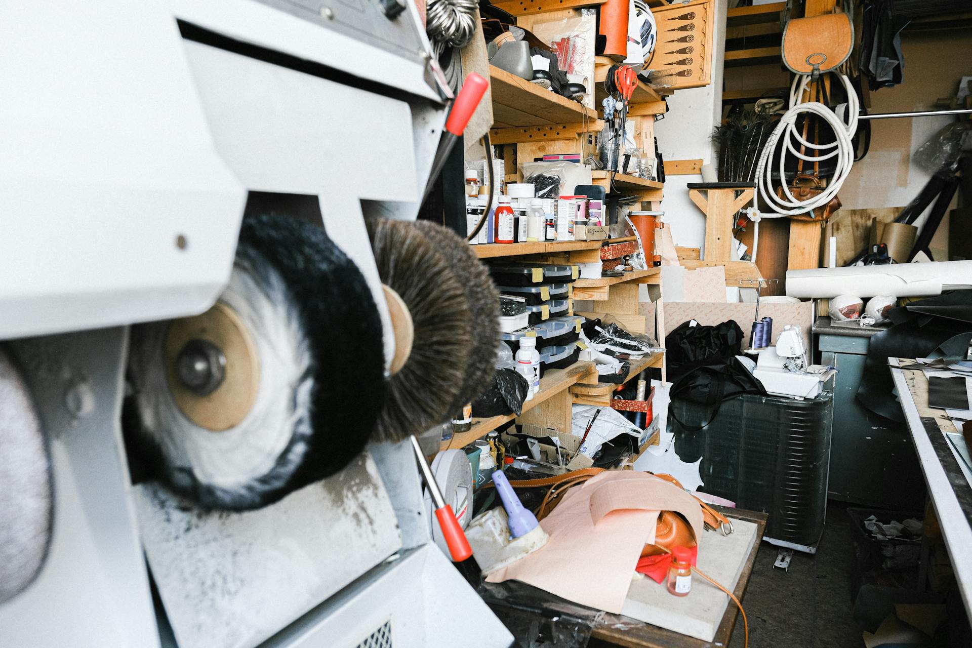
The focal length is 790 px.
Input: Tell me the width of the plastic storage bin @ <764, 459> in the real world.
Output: 1.7 ft
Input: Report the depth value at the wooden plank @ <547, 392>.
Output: 6.4 ft
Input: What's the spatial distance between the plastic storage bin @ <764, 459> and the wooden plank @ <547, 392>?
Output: 4.2 ft
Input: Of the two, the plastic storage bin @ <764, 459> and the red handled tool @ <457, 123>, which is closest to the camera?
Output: The red handled tool
